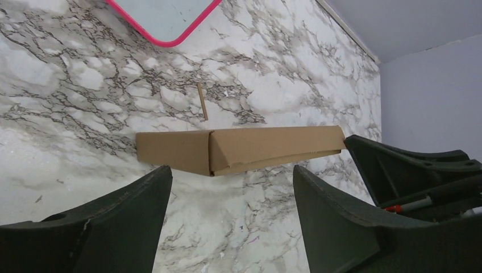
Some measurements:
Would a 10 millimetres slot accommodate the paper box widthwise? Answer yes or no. no
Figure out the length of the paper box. about 228 millimetres
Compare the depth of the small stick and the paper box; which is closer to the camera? the paper box
